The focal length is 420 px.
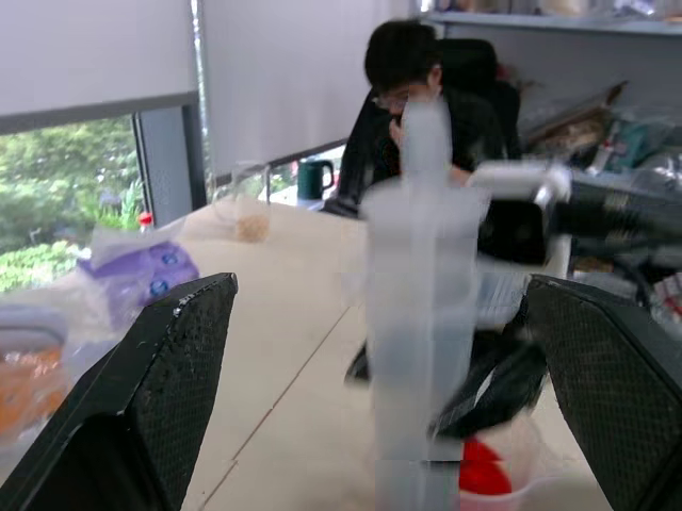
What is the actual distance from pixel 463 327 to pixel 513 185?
0.259 feet

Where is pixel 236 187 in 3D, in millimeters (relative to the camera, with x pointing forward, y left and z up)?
(697, 179, 117)

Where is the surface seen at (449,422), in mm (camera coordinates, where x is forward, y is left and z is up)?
(143, -36, -56)

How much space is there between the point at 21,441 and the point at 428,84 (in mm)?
1043

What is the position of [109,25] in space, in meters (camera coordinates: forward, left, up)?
(0.807, 0.459, 0.458)

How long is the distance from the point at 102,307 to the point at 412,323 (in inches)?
15.97

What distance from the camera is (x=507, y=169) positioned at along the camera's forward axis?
19.1 centimetres

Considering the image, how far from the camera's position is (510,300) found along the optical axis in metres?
0.191

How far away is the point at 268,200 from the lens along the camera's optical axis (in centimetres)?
72.0

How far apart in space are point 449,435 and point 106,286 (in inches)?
17.03

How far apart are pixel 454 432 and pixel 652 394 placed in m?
0.091

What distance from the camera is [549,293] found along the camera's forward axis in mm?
89

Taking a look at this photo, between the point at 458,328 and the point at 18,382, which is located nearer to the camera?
the point at 458,328

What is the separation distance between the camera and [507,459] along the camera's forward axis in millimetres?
293

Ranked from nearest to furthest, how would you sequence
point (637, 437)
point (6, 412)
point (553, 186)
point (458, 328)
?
1. point (637, 437)
2. point (458, 328)
3. point (553, 186)
4. point (6, 412)

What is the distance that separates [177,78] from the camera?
0.949 m

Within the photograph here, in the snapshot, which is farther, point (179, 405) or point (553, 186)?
point (553, 186)

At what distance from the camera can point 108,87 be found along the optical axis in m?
0.840

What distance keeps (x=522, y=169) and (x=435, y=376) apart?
105mm

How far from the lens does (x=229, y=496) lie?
0.314 metres

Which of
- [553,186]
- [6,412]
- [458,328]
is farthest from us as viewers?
[6,412]

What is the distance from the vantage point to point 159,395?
6.4 centimetres
